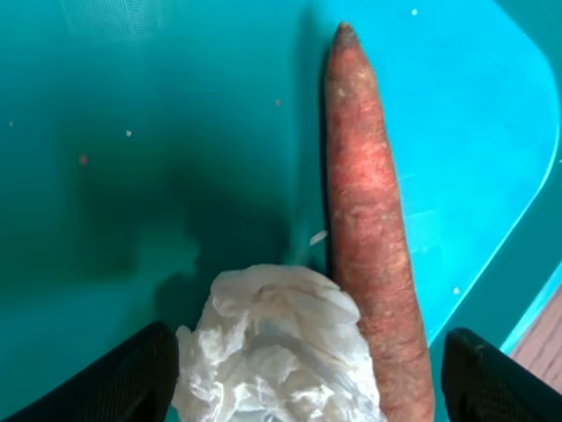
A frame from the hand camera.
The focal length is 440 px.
up/down move to align with the teal tray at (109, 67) (tool frame)	Up: 5.3 cm
the teal tray lateral offset from jaws	Left: 4.7 cm
shift to point the jaws at the carrot	Right: 1.5 cm, up: 1.7 cm
measured depth of the teal tray	10.3 cm
the carrot distance to camera	11.1 cm
